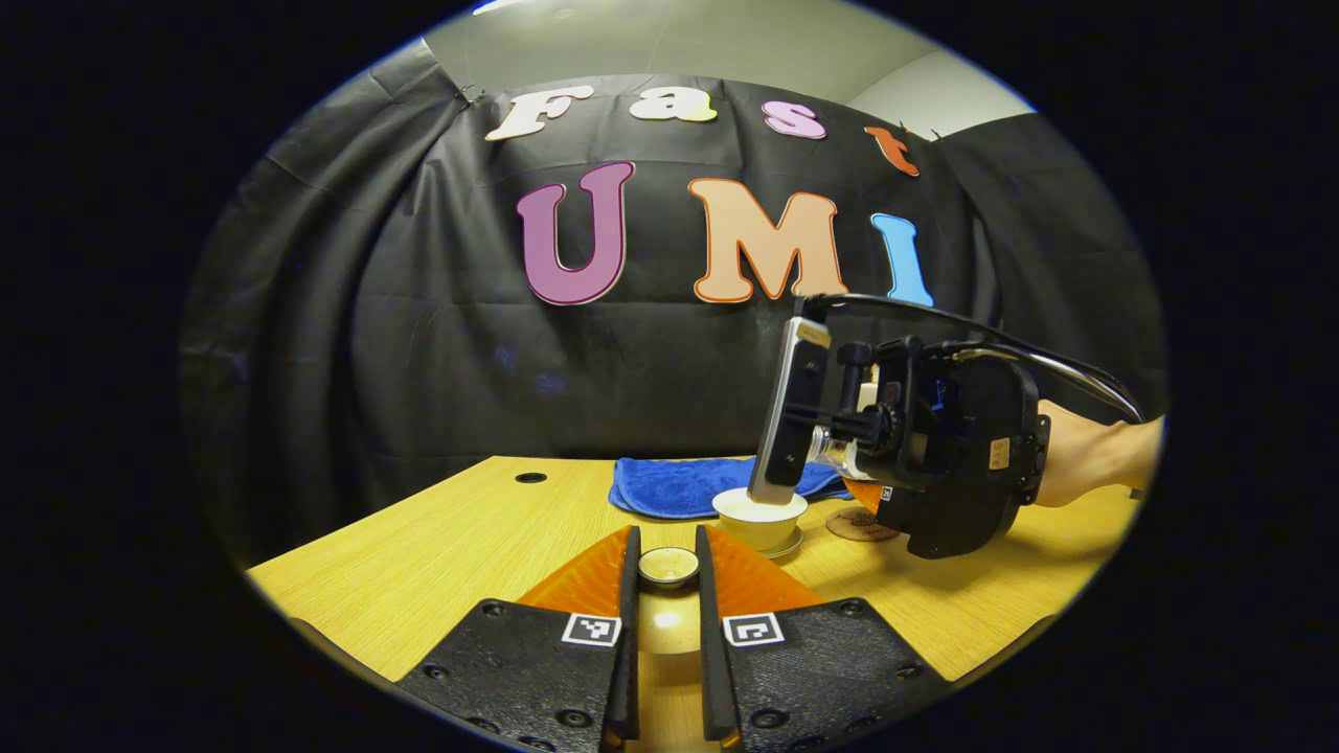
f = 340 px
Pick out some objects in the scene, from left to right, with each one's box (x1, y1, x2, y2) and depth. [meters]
- purple letter U: [517, 161, 635, 305]; 0.570 m
- blue towel: [609, 458, 853, 520]; 0.389 m
- orange letter M: [688, 178, 849, 302]; 0.568 m
- brown round coaster: [825, 507, 900, 542]; 0.298 m
- blue letter I: [871, 213, 933, 307]; 0.607 m

